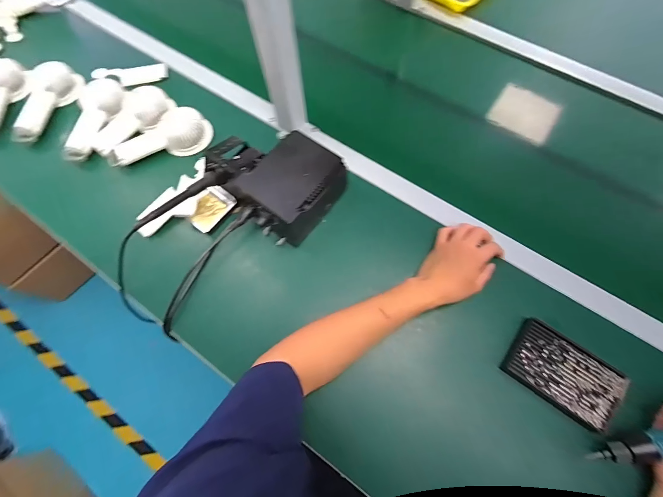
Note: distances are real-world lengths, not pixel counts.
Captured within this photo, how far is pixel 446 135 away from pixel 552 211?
0.41 meters

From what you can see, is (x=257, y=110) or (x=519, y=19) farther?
(x=519, y=19)

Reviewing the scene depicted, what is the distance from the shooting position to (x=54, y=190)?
1.850 ft

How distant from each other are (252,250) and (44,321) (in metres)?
1.19

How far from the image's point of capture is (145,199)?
1.884ft

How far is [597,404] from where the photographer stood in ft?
1.37

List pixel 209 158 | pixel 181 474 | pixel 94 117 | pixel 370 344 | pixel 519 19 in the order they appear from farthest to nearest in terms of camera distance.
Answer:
pixel 519 19
pixel 94 117
pixel 209 158
pixel 370 344
pixel 181 474

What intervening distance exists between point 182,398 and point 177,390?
40mm

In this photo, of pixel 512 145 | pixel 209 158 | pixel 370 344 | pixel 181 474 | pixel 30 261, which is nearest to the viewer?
pixel 181 474

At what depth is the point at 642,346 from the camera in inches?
18.54

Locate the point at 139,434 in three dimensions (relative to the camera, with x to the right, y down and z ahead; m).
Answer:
(-0.684, 0.663, 1.109)

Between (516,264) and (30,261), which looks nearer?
(516,264)

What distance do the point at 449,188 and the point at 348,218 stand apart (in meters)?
0.80

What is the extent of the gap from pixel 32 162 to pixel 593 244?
124.6 cm

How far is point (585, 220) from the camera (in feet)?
2.46

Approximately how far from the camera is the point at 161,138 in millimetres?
570

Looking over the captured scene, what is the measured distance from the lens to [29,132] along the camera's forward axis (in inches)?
23.23

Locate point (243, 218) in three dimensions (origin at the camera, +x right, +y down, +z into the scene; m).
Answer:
(-0.146, -0.049, 0.517)

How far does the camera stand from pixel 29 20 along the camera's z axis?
2.355ft

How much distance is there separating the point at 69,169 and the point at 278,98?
0.42 metres

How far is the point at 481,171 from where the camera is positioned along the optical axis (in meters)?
1.04

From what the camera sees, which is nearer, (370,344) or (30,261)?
(370,344)

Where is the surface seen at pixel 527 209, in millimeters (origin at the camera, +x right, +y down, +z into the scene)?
(585, -117, 929)
